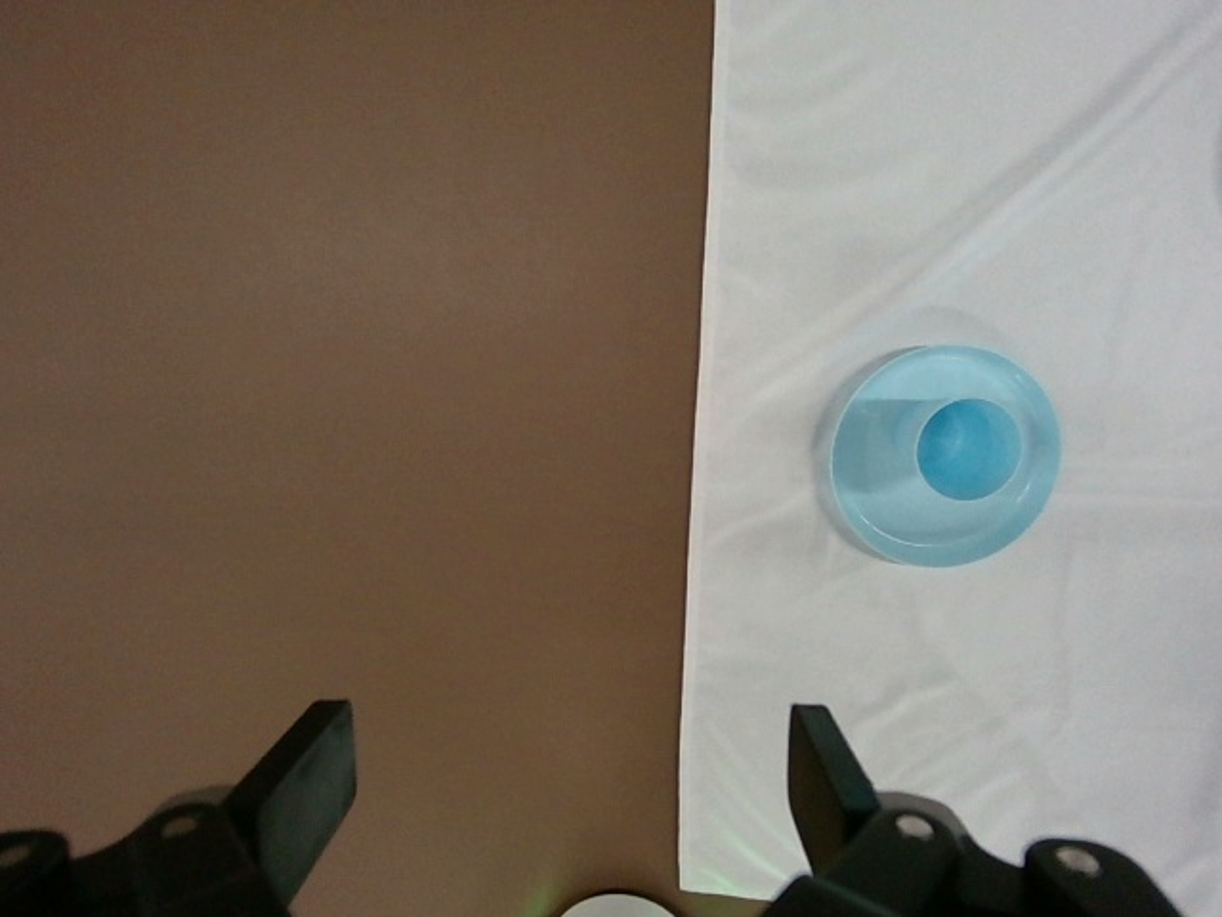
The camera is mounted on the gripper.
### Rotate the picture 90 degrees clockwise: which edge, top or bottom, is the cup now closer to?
bottom

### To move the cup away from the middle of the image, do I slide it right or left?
right

